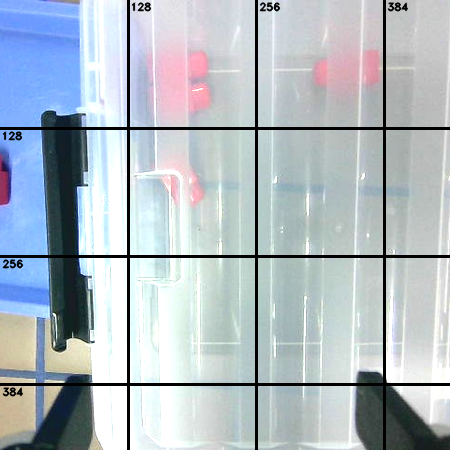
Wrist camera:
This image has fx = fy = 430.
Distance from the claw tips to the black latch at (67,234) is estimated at 7.7in.
